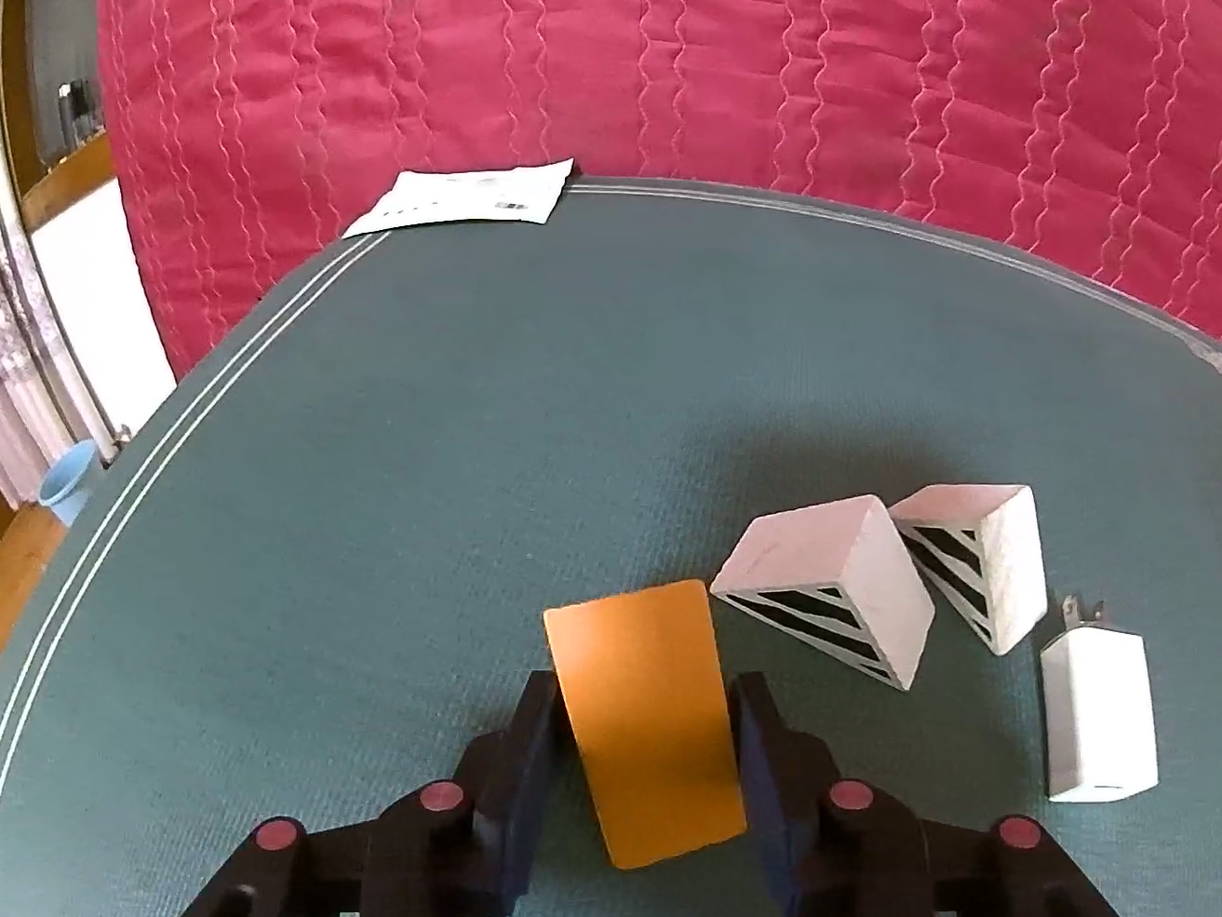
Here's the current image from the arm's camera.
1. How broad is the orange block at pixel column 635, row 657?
Approximately 2.9 cm.
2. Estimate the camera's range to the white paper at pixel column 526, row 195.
Approximately 32.5 cm.
